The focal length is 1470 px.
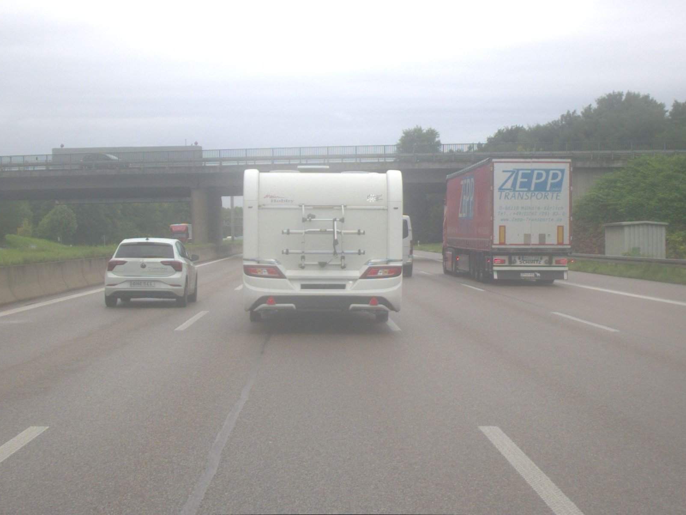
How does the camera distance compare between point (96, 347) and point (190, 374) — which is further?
point (96, 347)

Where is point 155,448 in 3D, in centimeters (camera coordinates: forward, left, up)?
(1044, 133, -135)

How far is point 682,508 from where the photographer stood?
8.32 m

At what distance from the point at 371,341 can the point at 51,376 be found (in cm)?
664

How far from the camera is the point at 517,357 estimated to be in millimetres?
18780

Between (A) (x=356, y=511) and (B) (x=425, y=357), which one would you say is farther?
(B) (x=425, y=357)

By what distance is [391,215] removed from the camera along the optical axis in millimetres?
21179

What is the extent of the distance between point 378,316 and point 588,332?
3407 mm

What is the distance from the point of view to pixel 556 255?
1780 inches

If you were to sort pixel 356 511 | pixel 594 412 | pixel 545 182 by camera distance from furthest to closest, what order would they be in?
pixel 545 182 > pixel 594 412 > pixel 356 511

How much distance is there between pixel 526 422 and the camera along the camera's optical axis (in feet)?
39.9

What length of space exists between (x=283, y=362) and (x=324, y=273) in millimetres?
3565

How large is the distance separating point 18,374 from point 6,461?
6022 mm

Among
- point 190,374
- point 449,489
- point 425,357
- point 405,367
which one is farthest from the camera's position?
point 425,357

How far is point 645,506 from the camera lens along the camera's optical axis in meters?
8.38

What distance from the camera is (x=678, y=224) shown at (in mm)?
77387

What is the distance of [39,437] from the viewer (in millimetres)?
10948

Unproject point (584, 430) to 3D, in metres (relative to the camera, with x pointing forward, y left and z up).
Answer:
(11.66, -1.91, -1.36)

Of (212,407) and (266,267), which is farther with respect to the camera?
(266,267)

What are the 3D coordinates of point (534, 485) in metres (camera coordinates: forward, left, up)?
(9.06, -1.18, -1.39)

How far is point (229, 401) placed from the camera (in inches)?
526

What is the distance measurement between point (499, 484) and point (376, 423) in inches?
115

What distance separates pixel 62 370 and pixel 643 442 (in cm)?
765
